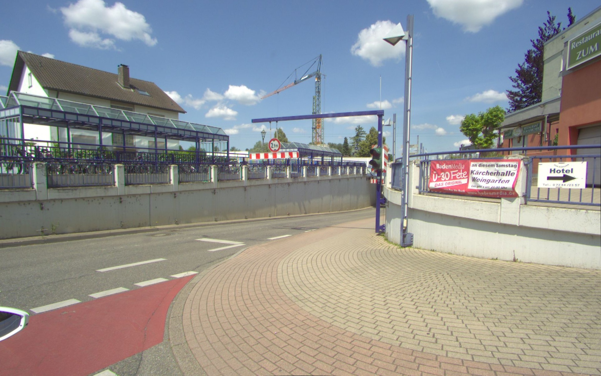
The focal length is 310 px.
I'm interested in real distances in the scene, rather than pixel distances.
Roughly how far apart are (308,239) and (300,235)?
100 cm

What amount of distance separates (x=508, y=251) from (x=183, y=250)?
7.83 metres

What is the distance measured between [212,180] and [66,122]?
7.43 metres

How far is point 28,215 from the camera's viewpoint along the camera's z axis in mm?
9707

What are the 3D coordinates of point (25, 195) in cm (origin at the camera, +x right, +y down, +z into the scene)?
(-854, 7, 953)

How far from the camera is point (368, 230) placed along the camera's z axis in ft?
46.2

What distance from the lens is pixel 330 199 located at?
30.3 m

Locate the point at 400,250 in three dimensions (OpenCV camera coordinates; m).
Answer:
(2.43, 1.35, 7.53)

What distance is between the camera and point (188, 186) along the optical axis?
15013mm

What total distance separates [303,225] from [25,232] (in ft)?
38.2

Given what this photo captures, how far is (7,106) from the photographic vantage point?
482 inches

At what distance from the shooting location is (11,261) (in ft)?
22.9

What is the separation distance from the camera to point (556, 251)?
5006 millimetres

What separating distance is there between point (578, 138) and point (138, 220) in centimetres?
1718

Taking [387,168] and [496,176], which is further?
[387,168]

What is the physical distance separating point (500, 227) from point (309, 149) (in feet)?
86.1

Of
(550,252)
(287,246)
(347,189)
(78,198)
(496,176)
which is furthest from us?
(347,189)

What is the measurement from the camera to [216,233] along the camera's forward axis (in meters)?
13.0

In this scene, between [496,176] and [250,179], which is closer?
[496,176]

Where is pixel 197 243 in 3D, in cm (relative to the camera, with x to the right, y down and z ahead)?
(-334, 157, 996)

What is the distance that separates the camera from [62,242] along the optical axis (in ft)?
31.9

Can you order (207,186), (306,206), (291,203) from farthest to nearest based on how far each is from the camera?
(306,206) → (291,203) → (207,186)

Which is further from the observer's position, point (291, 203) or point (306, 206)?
point (306, 206)
